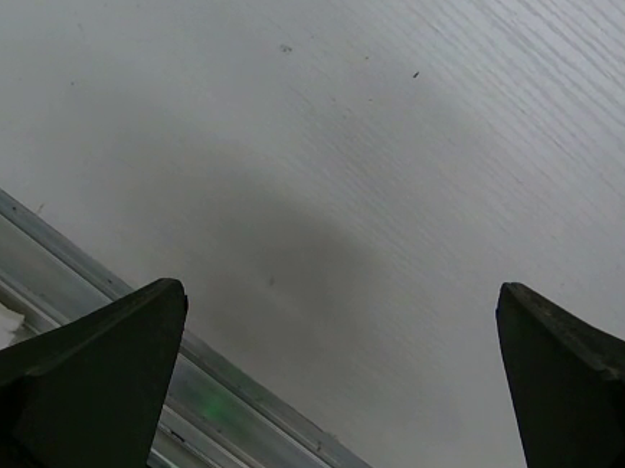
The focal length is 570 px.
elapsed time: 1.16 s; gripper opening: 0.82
Q: Along the approach direction, how far is the aluminium rail at <268, 434> past the fingertips? A rough figure will do.
A: It's 2cm.
Q: What direction, left or right, puts the gripper in line with the aluminium rail at <268, 434>?
A: I'd say left.
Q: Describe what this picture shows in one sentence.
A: Two dark gripper fingers reach in from the lower corners over a mostly bare, pale grey surface with a few small specks, with metal rails running diagonally across the lower left.
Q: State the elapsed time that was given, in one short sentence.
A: The elapsed time is 1.16 s.
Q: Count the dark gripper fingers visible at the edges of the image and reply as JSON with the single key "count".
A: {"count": 2}
